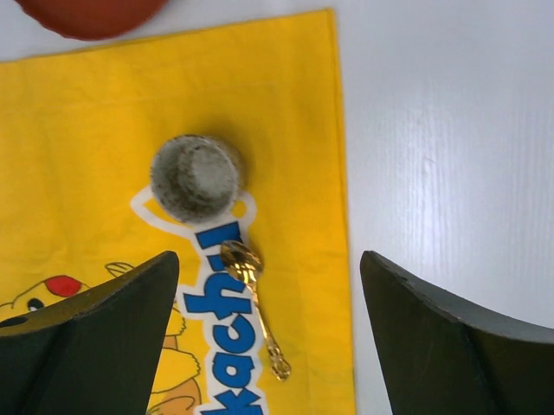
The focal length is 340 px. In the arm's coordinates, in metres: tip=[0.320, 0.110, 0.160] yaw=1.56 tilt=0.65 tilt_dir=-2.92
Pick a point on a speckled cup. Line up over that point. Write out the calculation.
Speckled cup: pixel (196, 170)
Spot straight below the gripper: (300, 194)
Error right in the image ~ -0.090 m
Error up in the image ~ 0.018 m
Image right, in the arm's axes = (cos(yaw), sin(yaw)) = (cos(1.56), sin(1.56)) = (0.011, 1.000)
Image up, in the arm's axes = (-sin(yaw), cos(yaw)) = (-1.000, 0.011)
Move = error right * image right + error up * image up = -0.090 * (0.011, 1.000) + 0.018 * (-1.000, 0.011) = (-0.019, -0.090) m
Target = tip + move = (0.320, 0.110) + (-0.019, -0.090) = (0.301, 0.020) m
Length of the move = sqrt((-0.019)**2 + (-0.090)**2) = 0.092 m
Lined up before moving (within 0.02 m)? 0.092 >= 0.02, so no
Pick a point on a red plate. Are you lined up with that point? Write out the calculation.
Red plate: pixel (78, 19)
Spot straight below the gripper: (300, 194)
Error right in the image ~ -0.185 m
Error up in the image ~ 0.140 m
Image right, in the arm's axes = (cos(yaw), sin(yaw)) = (cos(1.56), sin(1.56)) = (0.011, 1.000)
Image up, in the arm's axes = (-sin(yaw), cos(yaw)) = (-1.000, 0.011)
Move = error right * image right + error up * image up = -0.185 * (0.011, 1.000) + 0.140 * (-1.000, 0.011) = (-0.142, -0.183) m
Target = tip + move = (0.320, 0.110) + (-0.142, -0.183) = (0.178, -0.073) m
Length of the move = sqrt((-0.142)**2 + (-0.183)**2) = 0.232 m
Lined up (within 0.02 m)? 0.232 >= 0.02, so no
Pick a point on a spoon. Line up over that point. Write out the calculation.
Spoon: pixel (243, 264)
Spot straight below the gripper: (300, 194)
Error right in the image ~ -0.048 m
Error up in the image ~ -0.063 m
Image right, in the arm's axes = (cos(yaw), sin(yaw)) = (cos(1.56), sin(1.56)) = (0.011, 1.000)
Image up, in the arm's axes = (-sin(yaw), cos(yaw)) = (-1.000, 0.011)
Move = error right * image right + error up * image up = -0.048 * (0.011, 1.000) + (-0.063) * (-1.000, 0.011) = (0.062, -0.049) m
Target = tip + move = (0.320, 0.110) + (0.062, -0.049) = (0.382, 0.061) m
Length of the move = sqrt(0.062**2 + (-0.049)**2) = 0.079 m
Lined up before moving (within 0.02 m)? 0.079 >= 0.02, so no
